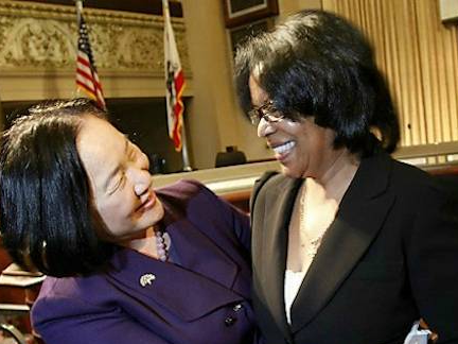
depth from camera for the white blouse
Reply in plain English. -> Approximately 4.8 feet.
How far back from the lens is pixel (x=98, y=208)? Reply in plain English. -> I'd estimate 4.7 feet.
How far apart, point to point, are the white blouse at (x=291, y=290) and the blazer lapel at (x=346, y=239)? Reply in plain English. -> That's roughly 0.4 feet.
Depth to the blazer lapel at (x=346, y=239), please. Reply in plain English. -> 4.6 feet from the camera.
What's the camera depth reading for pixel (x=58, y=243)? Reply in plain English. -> Somewhere near 4.6 feet.
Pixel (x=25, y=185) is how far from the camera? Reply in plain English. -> Pixel (x=25, y=185) sits about 4.6 feet away.
